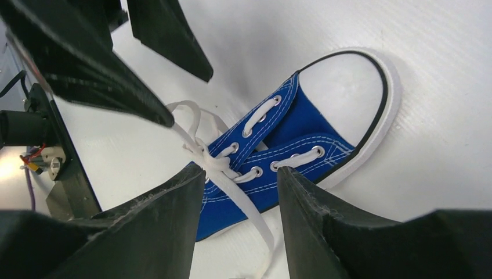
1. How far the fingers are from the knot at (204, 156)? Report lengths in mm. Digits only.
58
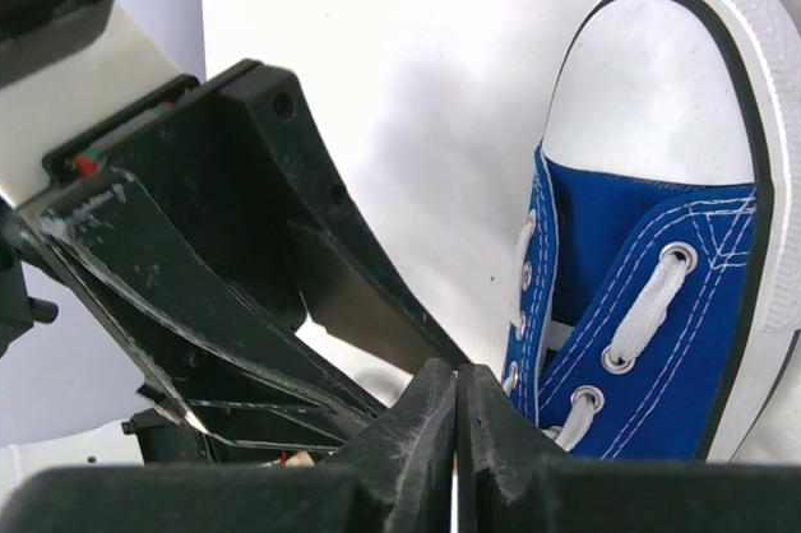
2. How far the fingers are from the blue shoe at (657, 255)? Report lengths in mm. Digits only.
63
